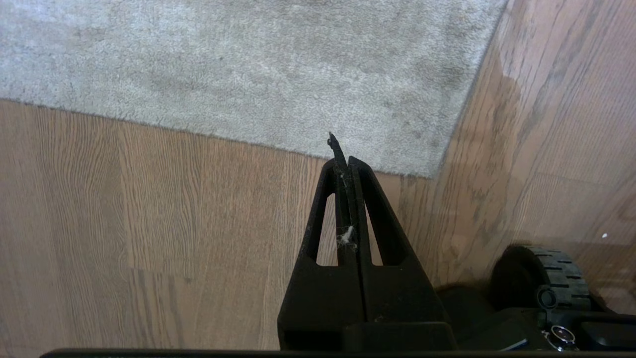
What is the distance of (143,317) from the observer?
26.01 inches

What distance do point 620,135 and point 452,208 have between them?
0.839 ft

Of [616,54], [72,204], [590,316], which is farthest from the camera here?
[72,204]

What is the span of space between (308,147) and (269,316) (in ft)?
1.19

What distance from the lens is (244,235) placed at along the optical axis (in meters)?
0.56

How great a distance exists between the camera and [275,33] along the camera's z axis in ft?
1.37

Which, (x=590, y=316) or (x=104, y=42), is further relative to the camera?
(x=104, y=42)

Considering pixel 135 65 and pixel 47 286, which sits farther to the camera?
pixel 47 286

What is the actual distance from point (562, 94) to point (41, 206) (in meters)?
0.85

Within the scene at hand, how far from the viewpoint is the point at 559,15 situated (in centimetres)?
40.8

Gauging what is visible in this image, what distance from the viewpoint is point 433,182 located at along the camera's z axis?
50.9 centimetres

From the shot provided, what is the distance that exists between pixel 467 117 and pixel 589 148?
0.633 ft

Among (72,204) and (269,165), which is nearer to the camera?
(269,165)

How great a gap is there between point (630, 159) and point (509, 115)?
20.6 centimetres

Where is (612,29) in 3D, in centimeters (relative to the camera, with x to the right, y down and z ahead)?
(38.0, -20.0, 41.3)

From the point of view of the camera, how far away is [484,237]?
0.55 meters

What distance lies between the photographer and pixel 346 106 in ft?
1.48

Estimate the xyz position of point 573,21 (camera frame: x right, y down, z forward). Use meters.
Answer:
(0.328, -0.210, 0.410)

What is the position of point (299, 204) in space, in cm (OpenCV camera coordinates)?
(-3.0, 3.2, 52.9)

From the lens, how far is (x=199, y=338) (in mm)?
673

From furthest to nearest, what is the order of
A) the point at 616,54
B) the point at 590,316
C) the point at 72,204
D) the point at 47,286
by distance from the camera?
the point at 47,286 > the point at 72,204 > the point at 616,54 > the point at 590,316

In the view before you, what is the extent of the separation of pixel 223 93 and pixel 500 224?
19.10 inches

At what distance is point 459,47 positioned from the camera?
416 millimetres
